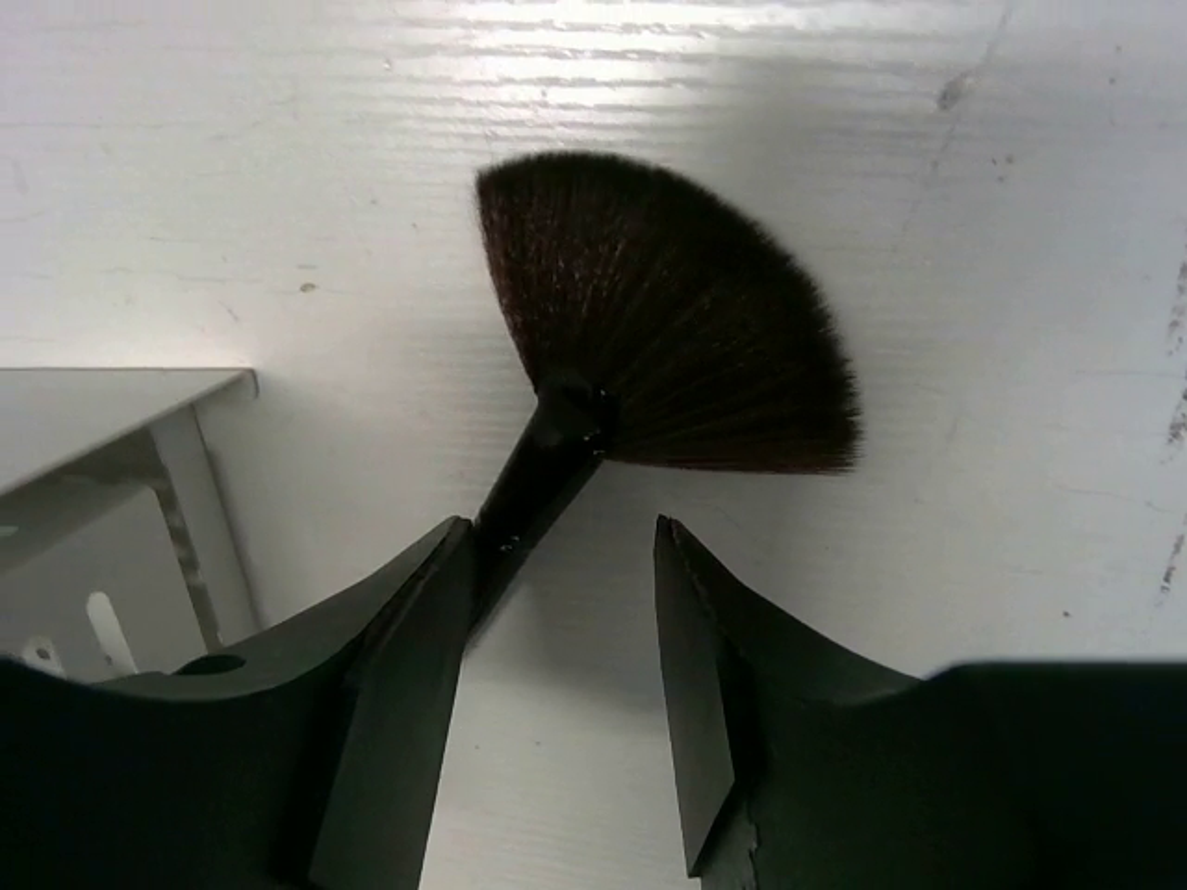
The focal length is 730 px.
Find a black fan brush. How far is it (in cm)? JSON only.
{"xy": [668, 316], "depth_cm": 13.1}
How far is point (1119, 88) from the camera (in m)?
0.110
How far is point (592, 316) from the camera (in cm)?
13.3
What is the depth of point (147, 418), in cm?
13.1
